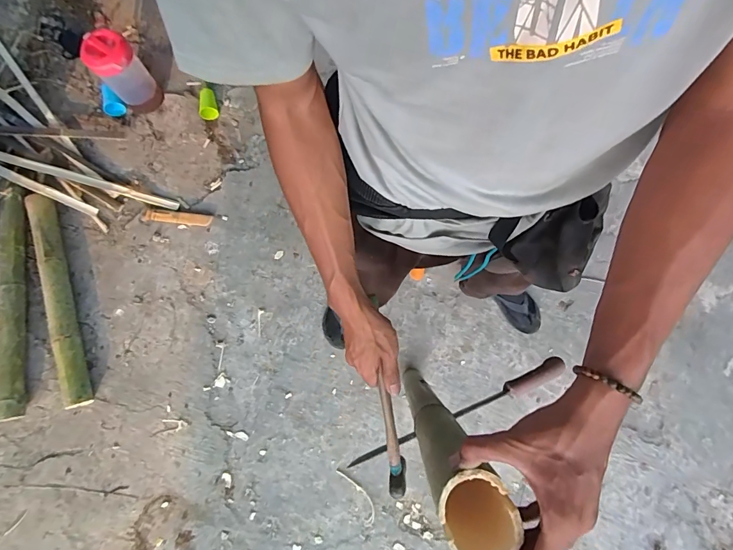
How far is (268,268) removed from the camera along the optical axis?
4.874 ft

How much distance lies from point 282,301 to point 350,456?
1.916 feet

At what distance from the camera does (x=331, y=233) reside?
0.454m

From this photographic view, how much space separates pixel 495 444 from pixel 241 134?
5.321 ft

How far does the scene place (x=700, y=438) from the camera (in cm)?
132.0

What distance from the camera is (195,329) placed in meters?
1.450

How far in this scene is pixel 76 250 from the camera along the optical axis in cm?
151.7

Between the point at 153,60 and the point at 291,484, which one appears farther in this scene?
the point at 153,60

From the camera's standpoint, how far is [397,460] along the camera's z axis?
568 millimetres

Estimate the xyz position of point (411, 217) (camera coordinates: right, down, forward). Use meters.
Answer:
(0.054, -0.070, 0.484)

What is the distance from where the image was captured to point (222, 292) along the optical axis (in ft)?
4.805

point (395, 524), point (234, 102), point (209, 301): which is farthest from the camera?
point (234, 102)

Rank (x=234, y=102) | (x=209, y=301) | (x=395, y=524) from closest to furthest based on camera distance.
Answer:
(x=395, y=524)
(x=209, y=301)
(x=234, y=102)

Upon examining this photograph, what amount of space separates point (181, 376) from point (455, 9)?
1477mm

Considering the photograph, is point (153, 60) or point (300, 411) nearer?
point (300, 411)

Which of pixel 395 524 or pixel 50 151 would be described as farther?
pixel 50 151

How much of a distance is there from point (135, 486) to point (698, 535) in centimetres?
184.6

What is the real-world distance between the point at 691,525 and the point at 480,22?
1.720m

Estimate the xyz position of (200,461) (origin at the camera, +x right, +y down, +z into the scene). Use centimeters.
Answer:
(-56.3, 63.0, 134.4)

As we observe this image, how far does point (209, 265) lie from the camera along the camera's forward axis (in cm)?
150.1

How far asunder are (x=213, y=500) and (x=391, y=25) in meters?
1.504

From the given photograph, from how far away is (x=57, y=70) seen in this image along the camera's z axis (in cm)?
169.5

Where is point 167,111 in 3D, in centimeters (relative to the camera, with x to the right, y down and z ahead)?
(-82.7, -68.1, 165.1)
